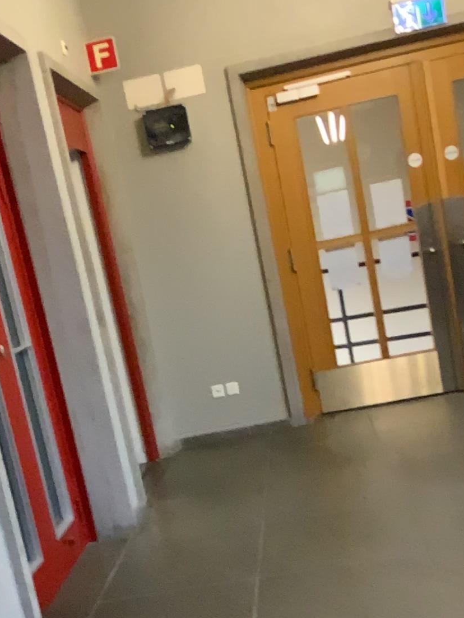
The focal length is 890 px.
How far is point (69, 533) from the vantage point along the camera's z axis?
416cm

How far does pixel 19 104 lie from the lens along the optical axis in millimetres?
4234

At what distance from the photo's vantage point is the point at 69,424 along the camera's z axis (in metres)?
4.31

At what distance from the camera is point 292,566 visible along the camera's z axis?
12.0 ft

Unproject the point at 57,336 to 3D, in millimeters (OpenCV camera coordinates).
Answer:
(-851, 132, 4321)

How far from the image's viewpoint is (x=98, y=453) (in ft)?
14.5

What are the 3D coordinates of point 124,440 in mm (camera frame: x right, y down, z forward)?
(-565, 692, 4617)

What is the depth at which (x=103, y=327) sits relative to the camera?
459 centimetres

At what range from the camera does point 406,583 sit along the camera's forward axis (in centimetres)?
326

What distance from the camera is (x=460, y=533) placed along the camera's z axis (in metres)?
3.65

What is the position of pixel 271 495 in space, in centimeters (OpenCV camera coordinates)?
(21, 101, 474)

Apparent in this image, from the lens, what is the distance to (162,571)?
3894mm
